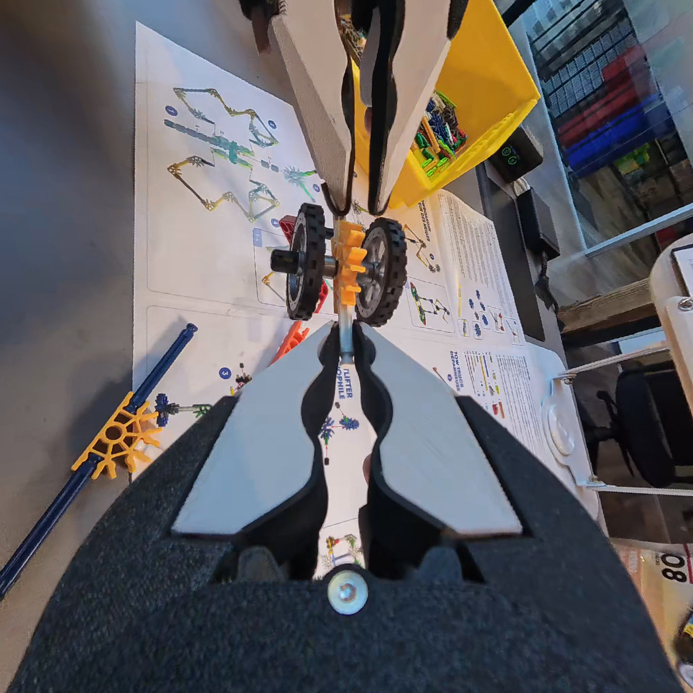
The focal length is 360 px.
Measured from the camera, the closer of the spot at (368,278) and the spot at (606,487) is the spot at (368,278).
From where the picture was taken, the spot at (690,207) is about 305.2 cm away.
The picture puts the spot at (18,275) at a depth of 15.8 cm.
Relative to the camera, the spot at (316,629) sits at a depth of 4.6 cm.
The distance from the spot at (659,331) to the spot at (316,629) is 407.4 cm.
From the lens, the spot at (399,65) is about 13.3 cm away.
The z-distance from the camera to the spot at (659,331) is 306.7 cm.
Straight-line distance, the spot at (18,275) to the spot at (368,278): 15.1 cm.
